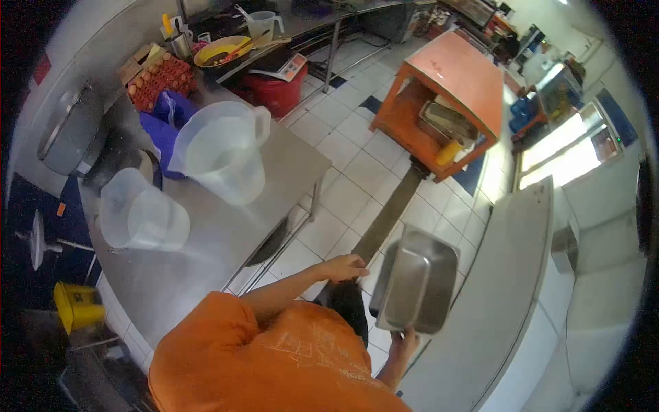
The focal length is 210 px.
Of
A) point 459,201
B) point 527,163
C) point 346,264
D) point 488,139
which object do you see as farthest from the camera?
point 527,163

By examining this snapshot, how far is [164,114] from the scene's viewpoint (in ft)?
1.654

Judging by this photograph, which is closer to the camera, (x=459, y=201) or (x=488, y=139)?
(x=488, y=139)

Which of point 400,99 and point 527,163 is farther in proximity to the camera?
point 527,163

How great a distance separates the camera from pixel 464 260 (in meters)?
1.534

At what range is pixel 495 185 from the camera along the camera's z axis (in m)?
1.864

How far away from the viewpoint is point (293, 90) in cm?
138.0

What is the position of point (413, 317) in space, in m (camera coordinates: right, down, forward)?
(0.294, 0.399, 0.635)

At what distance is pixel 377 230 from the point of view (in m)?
1.528

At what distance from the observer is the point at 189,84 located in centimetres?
62.4

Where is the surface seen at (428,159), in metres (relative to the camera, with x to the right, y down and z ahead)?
(0.823, -0.384, 1.623)

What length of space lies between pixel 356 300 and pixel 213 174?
3.773ft

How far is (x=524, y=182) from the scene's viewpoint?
1.749 meters

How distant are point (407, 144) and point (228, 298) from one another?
1.698 m

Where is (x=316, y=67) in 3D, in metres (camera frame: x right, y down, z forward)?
(-0.154, -1.444, 1.892)

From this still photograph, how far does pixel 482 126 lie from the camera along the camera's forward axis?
102.7 centimetres

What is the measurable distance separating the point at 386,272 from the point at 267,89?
1.322m

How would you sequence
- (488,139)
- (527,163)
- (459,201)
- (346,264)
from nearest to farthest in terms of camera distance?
(346,264), (488,139), (459,201), (527,163)

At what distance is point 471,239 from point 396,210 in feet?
2.584

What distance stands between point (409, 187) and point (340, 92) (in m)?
1.106

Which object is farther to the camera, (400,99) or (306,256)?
(400,99)

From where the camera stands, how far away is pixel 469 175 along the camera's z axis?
1782 millimetres

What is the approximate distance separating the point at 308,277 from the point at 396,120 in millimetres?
1579
